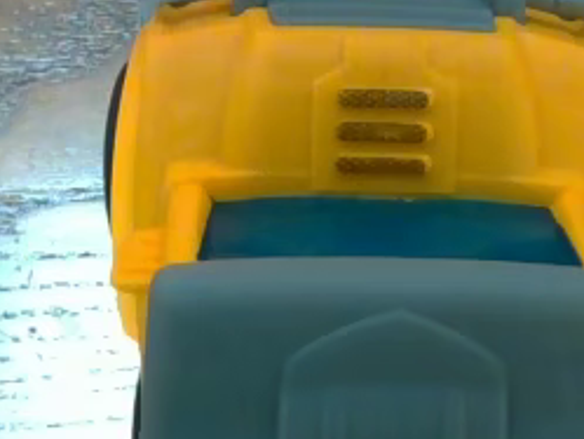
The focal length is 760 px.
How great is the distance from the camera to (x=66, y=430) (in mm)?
142

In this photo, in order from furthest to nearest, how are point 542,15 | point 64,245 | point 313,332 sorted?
1. point 64,245
2. point 542,15
3. point 313,332

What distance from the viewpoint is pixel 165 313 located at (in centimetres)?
6.1

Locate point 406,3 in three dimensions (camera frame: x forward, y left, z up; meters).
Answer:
(0.081, -0.012, 0.023)

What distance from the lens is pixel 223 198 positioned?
0.251 ft

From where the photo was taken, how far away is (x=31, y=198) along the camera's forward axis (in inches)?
4.93

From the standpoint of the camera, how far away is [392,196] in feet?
0.247

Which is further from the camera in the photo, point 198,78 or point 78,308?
point 78,308

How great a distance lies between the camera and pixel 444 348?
6.0 cm

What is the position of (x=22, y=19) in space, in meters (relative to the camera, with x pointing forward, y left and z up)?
(0.115, 0.039, 0.029)

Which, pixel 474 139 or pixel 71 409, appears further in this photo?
pixel 71 409

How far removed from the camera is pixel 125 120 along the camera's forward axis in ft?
0.262

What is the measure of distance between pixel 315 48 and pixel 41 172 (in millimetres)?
64

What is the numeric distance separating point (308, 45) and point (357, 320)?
0.098 feet

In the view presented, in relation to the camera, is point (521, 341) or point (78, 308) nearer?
point (521, 341)

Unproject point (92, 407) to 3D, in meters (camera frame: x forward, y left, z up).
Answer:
(0.139, 0.035, -0.034)

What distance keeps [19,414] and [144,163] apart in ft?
0.270

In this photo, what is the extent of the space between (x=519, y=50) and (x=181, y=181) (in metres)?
0.037

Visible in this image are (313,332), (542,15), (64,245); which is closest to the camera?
(313,332)

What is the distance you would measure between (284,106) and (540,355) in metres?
0.034

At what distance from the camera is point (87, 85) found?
11.8cm

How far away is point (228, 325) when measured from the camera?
0.200ft
